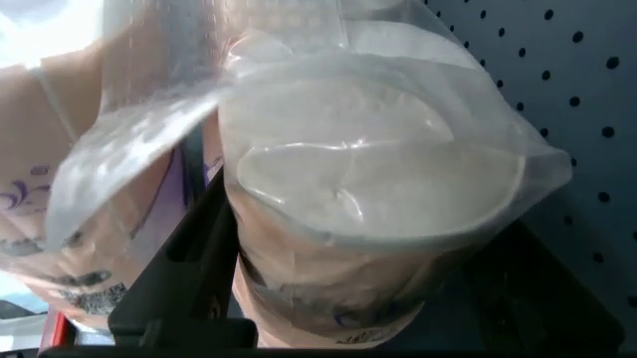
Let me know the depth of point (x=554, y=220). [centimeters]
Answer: About 19.3 cm
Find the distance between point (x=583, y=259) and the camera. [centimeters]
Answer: About 17.9 cm
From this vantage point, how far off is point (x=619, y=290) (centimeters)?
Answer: About 16.5 cm
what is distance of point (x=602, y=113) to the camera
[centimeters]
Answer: About 17.2 cm
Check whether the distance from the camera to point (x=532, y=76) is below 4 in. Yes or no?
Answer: No
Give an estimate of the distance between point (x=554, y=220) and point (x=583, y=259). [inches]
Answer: About 1.0 in
